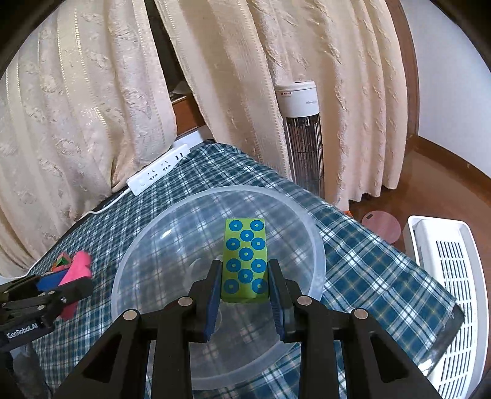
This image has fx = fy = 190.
- the green dotted block width, estimated: 2.8 cm.
- farther one between the white power strip near (x=162, y=165) and the green dotted block: The white power strip.
